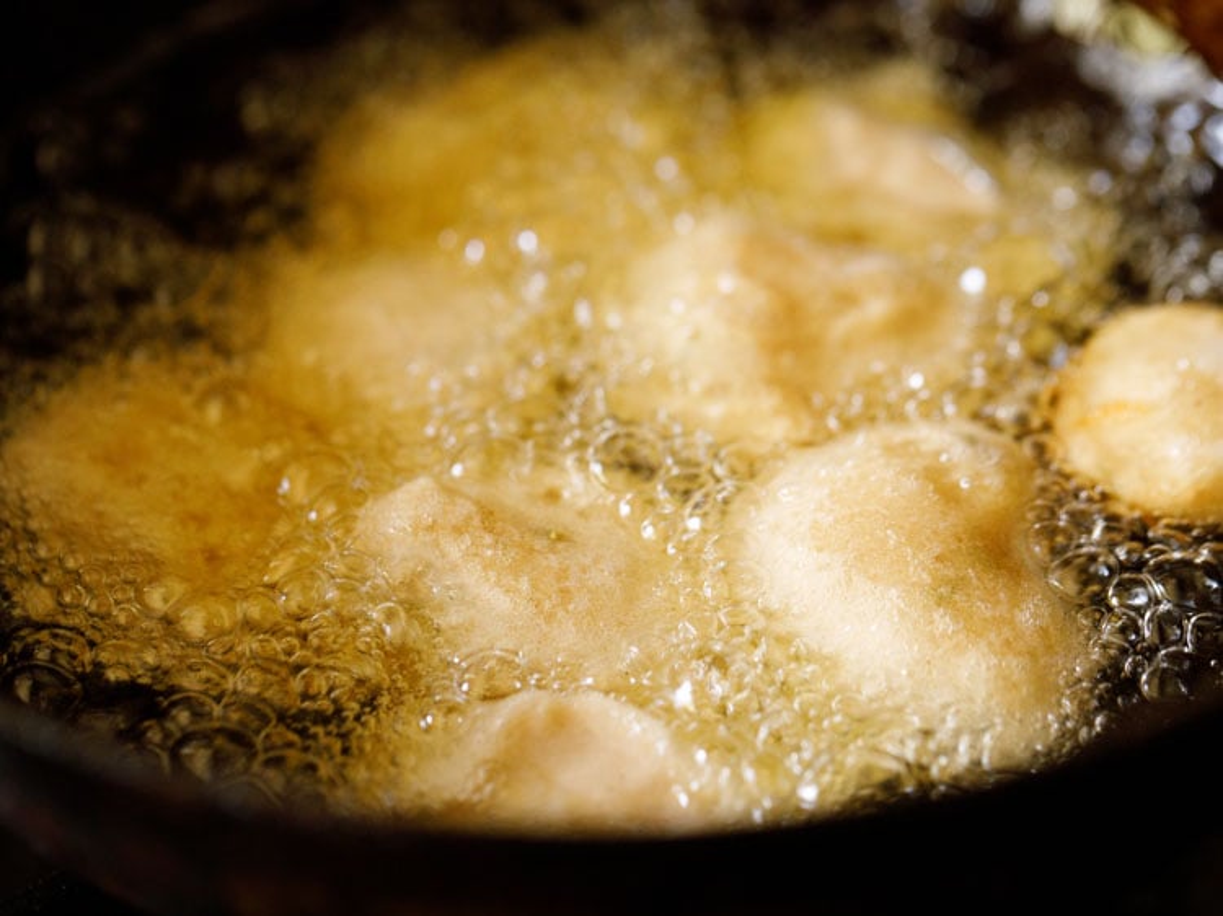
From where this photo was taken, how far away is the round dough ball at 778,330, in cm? 30.5 cm
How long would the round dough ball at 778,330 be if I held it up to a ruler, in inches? 2.6 in
